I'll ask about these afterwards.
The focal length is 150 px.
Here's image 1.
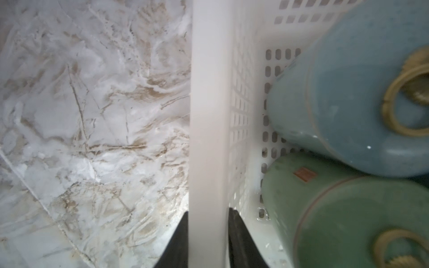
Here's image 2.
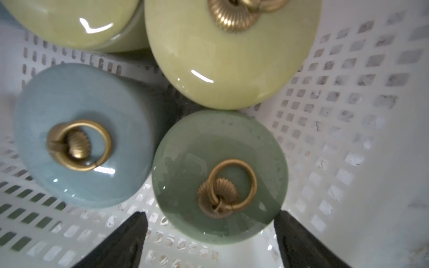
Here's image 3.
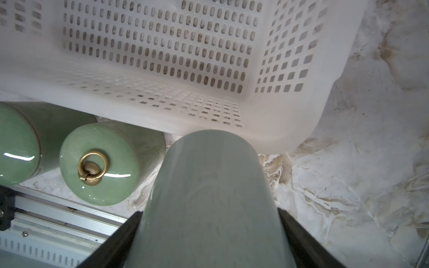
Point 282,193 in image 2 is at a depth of eight centimetres.
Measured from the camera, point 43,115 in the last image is fifteen centimetres away.
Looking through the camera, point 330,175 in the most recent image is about twenty-two centimetres away.
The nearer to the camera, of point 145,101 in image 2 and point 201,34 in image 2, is point 201,34 in image 2.
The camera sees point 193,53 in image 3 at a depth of twenty centimetres.
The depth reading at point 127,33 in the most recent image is twenty centimetres.
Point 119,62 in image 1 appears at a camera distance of eighteen centimetres.
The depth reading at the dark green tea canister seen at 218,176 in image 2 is seven centimetres.
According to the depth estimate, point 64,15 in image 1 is eighteen centimetres from the camera.
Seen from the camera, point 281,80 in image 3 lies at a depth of fifteen centimetres.
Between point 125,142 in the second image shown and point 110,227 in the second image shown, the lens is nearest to point 125,142 in the second image shown.
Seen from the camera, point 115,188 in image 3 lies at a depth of fourteen centimetres.
